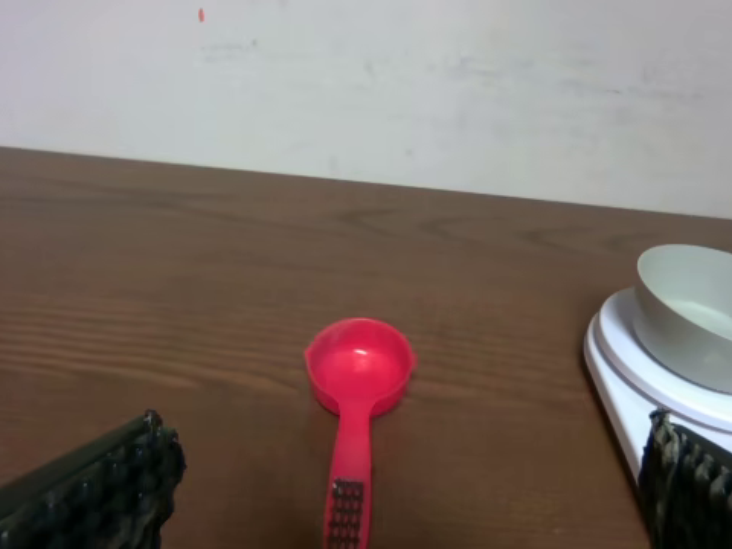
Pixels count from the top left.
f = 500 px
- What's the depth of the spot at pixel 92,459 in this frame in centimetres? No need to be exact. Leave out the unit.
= 8
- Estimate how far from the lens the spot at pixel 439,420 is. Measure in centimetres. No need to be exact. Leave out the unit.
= 30
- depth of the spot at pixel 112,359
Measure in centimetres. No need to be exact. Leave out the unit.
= 34
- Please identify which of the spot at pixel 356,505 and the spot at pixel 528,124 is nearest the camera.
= spot at pixel 356,505
